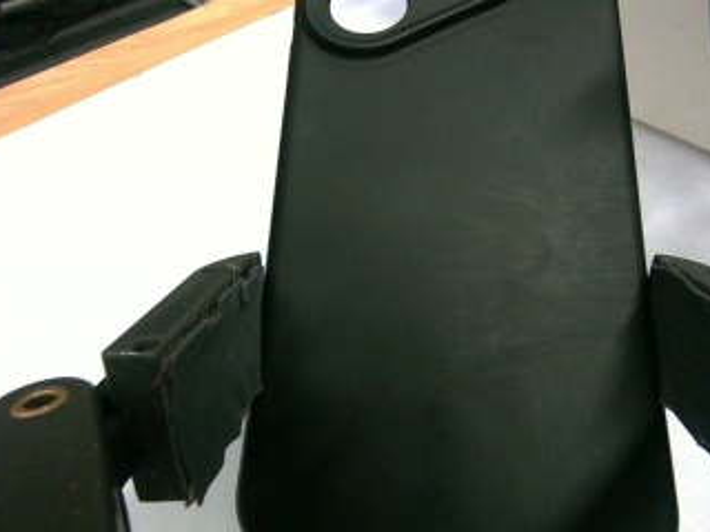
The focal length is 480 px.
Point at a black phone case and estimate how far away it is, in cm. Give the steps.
Pixel: (458, 413)
Endpoints: (269, 266), (644, 266)
Apparent size = 644 - 269 = 375 px
Physical size ≈ 7.6 cm
Depth = focal length × physical size / apparent size = 480 × 7.6 / 375 = 9.7 cm
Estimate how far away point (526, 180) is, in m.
0.100
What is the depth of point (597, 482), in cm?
8.5
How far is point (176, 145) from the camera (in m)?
0.295
